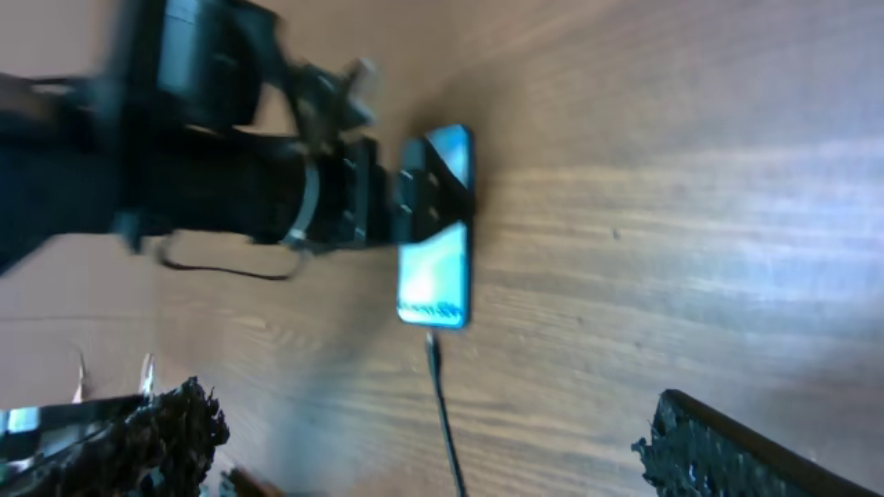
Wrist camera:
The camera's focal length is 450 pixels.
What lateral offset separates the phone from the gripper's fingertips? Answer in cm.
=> Left by 0.5 centimeters
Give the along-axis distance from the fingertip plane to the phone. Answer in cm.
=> 25.5 centimeters
